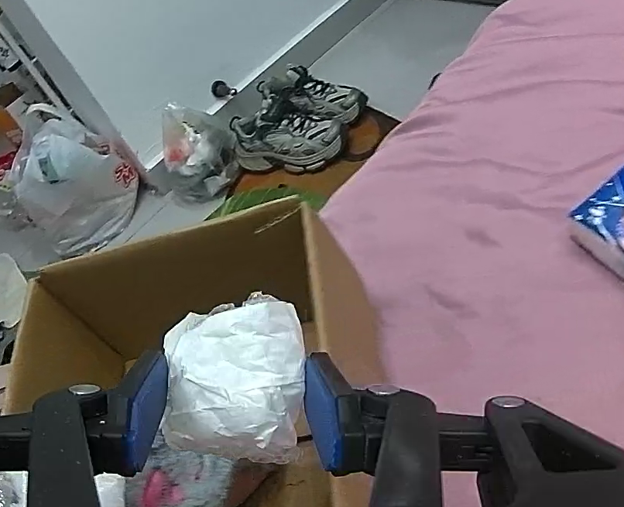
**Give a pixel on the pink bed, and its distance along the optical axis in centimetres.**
(569, 64), 38 cm

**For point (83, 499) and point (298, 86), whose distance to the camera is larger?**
point (298, 86)

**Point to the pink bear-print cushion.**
pink bear-print cushion not visible

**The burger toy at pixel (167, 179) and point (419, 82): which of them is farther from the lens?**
not in this picture

